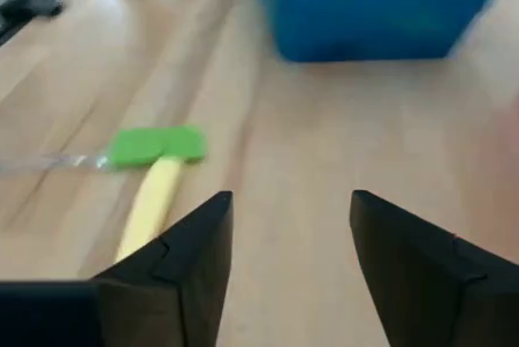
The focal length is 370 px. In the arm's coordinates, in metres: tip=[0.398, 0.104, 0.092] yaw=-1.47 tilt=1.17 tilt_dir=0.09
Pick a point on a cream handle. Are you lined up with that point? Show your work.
Cream handle: at (147, 203)
Spot straight below the gripper: (271, 323)
Offset right in the image ≈ -0.069 m
Offset up in the image ≈ 0.061 m
Image right, in the arm's axes = (cos(yaw), sin(yaw)) = (cos(-1.47), sin(-1.47)) = (0.101, -0.995)
Image up, in the arm's axes = (-sin(yaw), cos(yaw)) = (0.995, 0.101)
Move = offset right × image right + offset up × image up = -0.069 × (0.101, -0.995) + 0.061 × (0.995, 0.101) = (0.054, 0.075) m
Goal = tip + move = (0.398, 0.104) + (0.054, 0.075) = (0.452, 0.179) m
Distance to move = √(0.054² + 0.075²) = 0.092 m
Lined up (within 0.02 m)? 0.092 ≥ 0.02, so no
